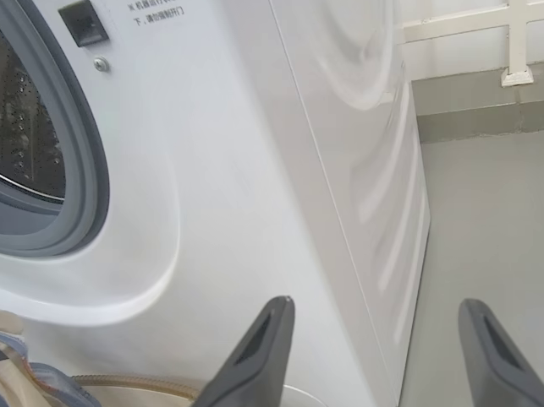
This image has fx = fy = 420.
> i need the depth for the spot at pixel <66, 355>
The distance from the camera to the spot at pixel <66, 355> is 21 in.
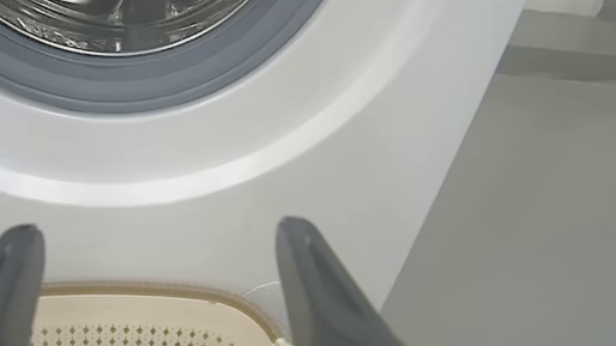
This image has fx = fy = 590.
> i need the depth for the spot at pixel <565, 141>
The distance from the camera to the spot at pixel <565, 141> is 48 in.
